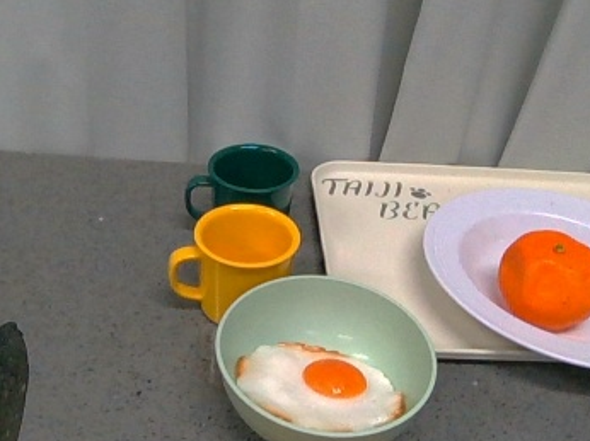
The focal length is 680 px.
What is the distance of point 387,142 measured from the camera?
0.70 metres

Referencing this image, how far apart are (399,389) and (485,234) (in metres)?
0.23

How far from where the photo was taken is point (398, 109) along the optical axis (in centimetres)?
67.4

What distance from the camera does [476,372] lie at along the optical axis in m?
0.51

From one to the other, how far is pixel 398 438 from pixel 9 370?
38.9 cm

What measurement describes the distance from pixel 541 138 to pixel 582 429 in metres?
0.33

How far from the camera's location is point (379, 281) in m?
0.58

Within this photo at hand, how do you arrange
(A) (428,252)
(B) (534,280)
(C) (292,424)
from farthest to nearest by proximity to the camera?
(A) (428,252) → (B) (534,280) → (C) (292,424)

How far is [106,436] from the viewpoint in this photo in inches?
16.29

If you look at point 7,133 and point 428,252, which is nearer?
point 428,252

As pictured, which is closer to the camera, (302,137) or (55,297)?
(55,297)

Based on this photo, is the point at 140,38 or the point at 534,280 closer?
the point at 534,280

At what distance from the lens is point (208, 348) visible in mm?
492

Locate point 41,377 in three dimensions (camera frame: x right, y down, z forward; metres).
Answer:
(-0.173, 0.107, 0.451)

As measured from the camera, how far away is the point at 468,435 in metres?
0.45

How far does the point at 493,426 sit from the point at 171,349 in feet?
0.74

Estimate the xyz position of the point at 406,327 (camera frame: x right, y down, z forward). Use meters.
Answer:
(0.073, 0.071, 0.454)

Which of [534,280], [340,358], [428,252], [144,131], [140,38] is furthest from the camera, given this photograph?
[144,131]

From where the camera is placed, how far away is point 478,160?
72.5 centimetres

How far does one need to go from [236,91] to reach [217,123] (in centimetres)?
4.0

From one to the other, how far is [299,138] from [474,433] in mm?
349

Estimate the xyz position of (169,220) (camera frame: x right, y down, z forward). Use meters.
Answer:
(-0.117, 0.000, 0.628)

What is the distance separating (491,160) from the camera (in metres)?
0.73
